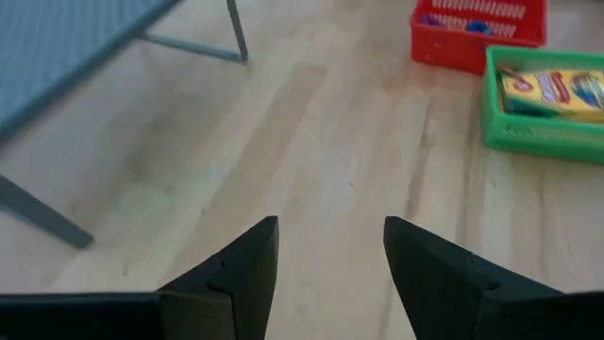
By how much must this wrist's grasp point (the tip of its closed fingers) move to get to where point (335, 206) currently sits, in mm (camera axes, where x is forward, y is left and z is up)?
(193, -20, -14)

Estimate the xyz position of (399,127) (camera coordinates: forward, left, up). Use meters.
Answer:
(0.360, -0.112, 0.053)

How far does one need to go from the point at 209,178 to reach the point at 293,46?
25.6cm

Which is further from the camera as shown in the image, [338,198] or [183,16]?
[183,16]

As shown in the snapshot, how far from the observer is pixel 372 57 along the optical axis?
441 millimetres

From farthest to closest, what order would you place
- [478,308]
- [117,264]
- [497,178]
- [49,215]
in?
[497,178] → [117,264] → [49,215] → [478,308]

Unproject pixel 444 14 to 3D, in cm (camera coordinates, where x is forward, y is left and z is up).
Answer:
(45.2, -21.0, 23.6)

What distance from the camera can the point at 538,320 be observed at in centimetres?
4.6

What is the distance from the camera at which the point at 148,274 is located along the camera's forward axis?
27.1cm

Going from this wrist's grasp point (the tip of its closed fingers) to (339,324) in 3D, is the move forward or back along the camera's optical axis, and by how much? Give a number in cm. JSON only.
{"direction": "forward", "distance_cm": 13.1}

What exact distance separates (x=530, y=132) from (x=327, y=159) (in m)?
0.205

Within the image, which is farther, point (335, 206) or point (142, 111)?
point (142, 111)

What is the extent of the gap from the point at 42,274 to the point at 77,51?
0.200 metres

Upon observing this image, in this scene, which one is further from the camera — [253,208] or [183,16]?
[183,16]

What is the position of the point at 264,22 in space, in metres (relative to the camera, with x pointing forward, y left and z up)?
(0.509, 0.067, 0.252)

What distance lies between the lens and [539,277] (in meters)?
0.254

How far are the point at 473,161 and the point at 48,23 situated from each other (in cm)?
43.1

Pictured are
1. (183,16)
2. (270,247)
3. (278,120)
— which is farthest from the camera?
(183,16)

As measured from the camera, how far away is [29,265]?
0.280 m

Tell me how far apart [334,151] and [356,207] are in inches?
2.91

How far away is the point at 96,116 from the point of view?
0.396 m

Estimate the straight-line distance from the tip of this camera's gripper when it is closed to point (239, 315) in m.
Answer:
0.053

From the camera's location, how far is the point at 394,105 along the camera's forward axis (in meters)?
0.382

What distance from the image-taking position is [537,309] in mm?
46

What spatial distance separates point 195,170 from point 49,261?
15.5 centimetres

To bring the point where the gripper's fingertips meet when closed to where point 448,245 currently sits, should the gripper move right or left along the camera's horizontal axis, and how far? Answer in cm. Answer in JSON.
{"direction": "right", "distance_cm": 2.8}

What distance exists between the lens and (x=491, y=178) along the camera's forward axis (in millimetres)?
314
